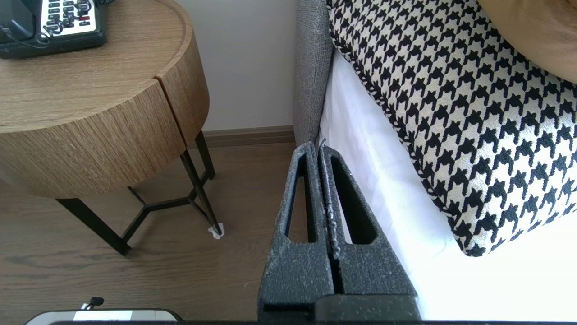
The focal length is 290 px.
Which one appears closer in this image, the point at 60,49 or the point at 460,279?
the point at 460,279

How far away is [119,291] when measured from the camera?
0.747 m

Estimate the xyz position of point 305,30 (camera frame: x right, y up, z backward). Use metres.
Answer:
(0.024, 0.191, -0.422)

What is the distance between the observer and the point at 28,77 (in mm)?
385

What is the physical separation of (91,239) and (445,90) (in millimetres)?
965

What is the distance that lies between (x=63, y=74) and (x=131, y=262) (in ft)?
1.892

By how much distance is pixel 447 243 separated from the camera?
239 millimetres

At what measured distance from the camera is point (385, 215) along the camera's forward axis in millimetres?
269

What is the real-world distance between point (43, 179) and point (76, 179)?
3.6 centimetres

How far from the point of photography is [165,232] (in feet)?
2.756

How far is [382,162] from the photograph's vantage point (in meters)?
0.284

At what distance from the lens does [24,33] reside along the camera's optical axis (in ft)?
1.275

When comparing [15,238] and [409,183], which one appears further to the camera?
[15,238]

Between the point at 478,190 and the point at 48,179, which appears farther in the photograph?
the point at 48,179

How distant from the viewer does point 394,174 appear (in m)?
0.271

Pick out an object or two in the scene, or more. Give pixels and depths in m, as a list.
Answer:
- table [89,117]: 0.329 m

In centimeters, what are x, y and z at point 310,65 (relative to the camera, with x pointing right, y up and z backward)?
(3.2, 14.9, -44.7)

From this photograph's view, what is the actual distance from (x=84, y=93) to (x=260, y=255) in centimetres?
58.0
